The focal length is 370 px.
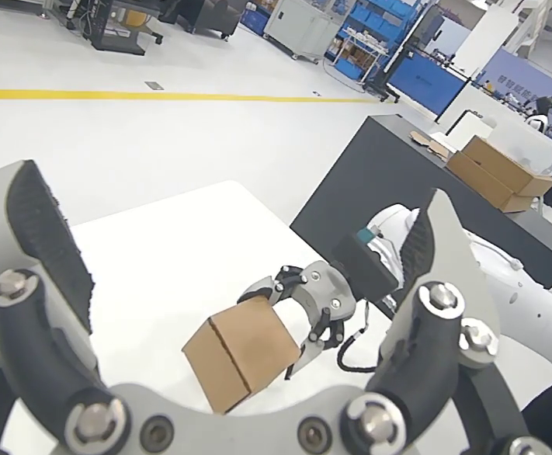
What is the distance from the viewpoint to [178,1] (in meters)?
3.426

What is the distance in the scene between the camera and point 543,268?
1135 mm

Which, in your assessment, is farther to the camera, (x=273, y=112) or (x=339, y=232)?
(x=273, y=112)

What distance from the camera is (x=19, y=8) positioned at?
241.8 centimetres

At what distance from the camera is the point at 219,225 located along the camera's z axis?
798mm

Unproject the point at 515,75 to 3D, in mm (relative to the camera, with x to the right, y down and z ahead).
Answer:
(4271, -2679, 6548)

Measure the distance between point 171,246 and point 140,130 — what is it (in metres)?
1.676

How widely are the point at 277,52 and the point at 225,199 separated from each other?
5192 mm

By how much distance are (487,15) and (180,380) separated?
26.513 ft

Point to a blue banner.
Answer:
(539, 91)

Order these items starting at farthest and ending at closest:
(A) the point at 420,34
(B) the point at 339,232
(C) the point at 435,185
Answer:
(A) the point at 420,34, (B) the point at 339,232, (C) the point at 435,185

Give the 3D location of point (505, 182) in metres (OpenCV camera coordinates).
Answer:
(0.670, -0.131, 1.125)

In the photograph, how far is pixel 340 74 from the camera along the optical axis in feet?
20.200

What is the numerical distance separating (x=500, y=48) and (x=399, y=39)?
2.051 m

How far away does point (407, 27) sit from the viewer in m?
5.713

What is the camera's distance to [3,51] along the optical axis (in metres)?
1.935

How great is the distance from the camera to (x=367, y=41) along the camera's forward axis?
5.879 metres

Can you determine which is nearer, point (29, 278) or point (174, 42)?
point (29, 278)
